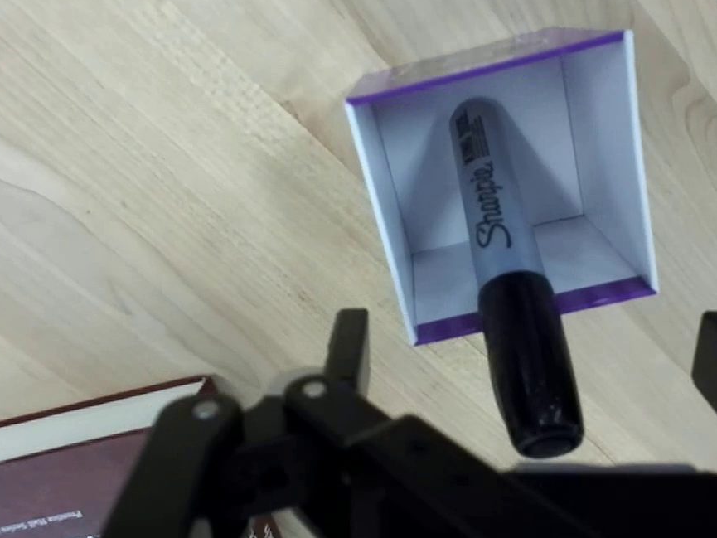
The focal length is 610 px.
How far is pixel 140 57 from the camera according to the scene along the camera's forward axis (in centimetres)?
24.6

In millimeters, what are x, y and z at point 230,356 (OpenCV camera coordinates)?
(-59, 41, 294)

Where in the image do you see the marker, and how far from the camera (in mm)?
(513, 280), 172 mm

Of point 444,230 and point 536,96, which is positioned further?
point 444,230

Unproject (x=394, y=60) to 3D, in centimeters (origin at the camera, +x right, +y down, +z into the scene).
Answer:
(1.4, -8.2, 24.0)

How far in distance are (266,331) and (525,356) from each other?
0.512ft

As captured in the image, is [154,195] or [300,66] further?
[154,195]

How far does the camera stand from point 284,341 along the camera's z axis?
28.9 cm

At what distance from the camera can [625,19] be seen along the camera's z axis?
0.749 ft

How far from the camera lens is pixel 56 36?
24.5cm

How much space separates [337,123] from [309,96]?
1.5 cm

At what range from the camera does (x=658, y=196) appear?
0.829ft

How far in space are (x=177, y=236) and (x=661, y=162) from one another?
210 millimetres

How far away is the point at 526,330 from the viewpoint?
0.533ft

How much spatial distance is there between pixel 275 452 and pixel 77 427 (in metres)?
0.21

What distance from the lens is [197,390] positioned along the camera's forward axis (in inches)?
11.30

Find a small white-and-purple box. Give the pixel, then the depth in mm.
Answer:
(612, 159), 194 mm

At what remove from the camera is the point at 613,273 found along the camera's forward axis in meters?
0.20

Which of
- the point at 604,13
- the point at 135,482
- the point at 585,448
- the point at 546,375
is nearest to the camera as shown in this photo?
the point at 135,482
